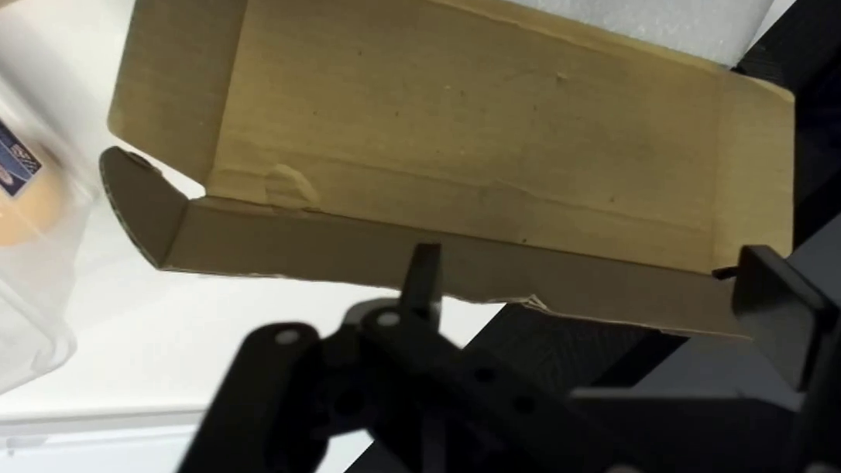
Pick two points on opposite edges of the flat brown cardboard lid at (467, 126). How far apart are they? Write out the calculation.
True size ≈ 32.9 cm
Opposite edges: (116, 82), (794, 168)
Apparent size = √((794 - 116)² + (168 - 82)²) = 683 px
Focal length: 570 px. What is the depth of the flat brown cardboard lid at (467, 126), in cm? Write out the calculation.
Depth = focal length × true size / apparent size = 570 × 32.9 / 683 = 27.5 cm
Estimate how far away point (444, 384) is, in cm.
8.9
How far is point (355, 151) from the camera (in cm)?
25.4
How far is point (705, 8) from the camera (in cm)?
29.3
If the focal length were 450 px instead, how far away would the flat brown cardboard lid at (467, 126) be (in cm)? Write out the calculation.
Depth = focal length × true size / apparent size = 450 × 32.9 / 683 = 21.7 cm
